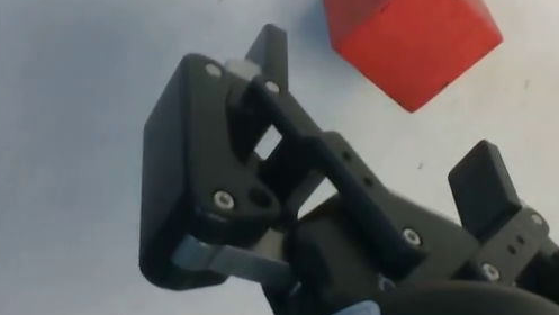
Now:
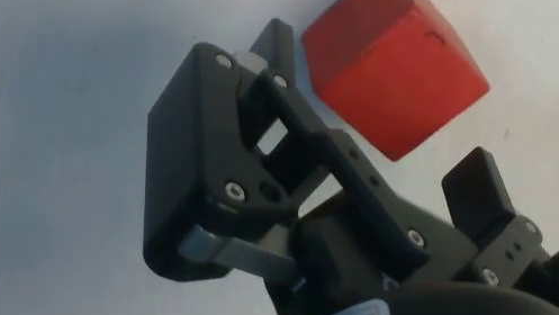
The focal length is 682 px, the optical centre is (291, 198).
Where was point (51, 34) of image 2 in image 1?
[89, 1]
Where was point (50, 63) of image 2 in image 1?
[89, 28]
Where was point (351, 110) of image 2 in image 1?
[369, 64]
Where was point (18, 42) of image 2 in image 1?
[59, 9]
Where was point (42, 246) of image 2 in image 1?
[88, 201]
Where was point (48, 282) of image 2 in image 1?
[95, 234]
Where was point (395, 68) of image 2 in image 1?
[409, 22]
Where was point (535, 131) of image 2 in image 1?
[554, 79]
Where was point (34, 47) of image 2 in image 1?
[74, 14]
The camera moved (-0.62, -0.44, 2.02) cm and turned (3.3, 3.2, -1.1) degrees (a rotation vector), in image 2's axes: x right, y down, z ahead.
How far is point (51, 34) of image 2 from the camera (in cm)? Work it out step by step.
In image 1: (89, 1)
Lens distortion: small
Without the rotation = (89, 1) rotated by (-3.3, -3.2, 1.1) degrees = (54, 36)
Shift in x = 54 − 51 = 3 px, too small to triangulate
Estimated depth ≈ 28.4 cm
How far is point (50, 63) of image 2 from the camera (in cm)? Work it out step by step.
In image 1: (89, 28)
Lens distortion: small
Without the rotation = (89, 28) rotated by (-3.3, -3.2, 1.1) degrees = (53, 62)
Shift in x = 53 − 50 = 3 px, too small to triangulate
Estimated depth ≈ 29.2 cm
